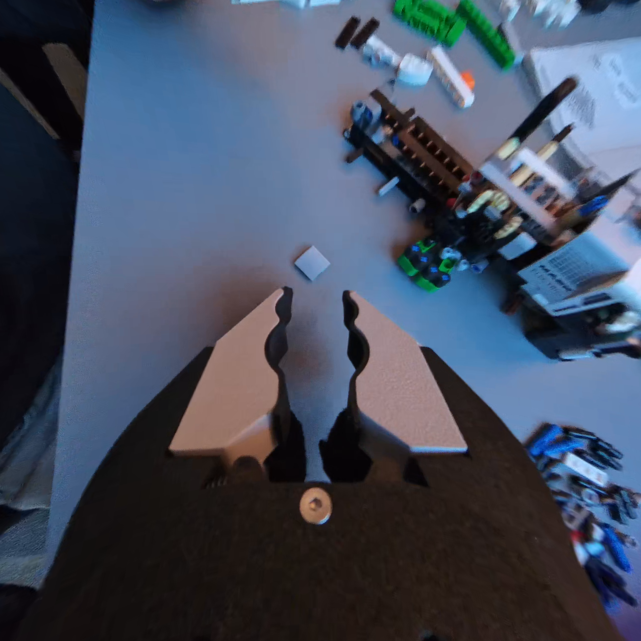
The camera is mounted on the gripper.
Operator: What depth would a depth sensor at the camera report for point (610, 235), in cm? No need to be exact.
Robot: 12 centimetres
Operator: What depth would a depth sensor at the camera report for point (46, 79), in cm? No need to be exact.
Robot: 31 centimetres
Operator: What depth would a depth sensor at the camera report for point (249, 113), in cm? No need to be exact.
Robot: 19 centimetres
